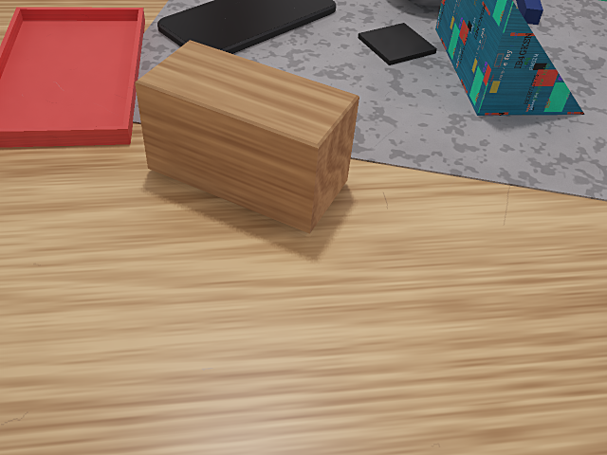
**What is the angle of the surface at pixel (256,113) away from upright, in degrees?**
90

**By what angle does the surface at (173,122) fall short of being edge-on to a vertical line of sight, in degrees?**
0

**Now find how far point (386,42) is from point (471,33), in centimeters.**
8.2

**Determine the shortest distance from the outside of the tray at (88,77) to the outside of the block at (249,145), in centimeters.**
2.8

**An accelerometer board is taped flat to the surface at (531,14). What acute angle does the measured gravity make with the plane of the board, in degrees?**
1

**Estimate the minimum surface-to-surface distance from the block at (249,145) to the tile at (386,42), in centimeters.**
15.3

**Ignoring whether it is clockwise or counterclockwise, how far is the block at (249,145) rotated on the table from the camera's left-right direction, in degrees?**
27

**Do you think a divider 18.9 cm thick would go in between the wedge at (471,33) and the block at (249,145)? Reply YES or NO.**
NO

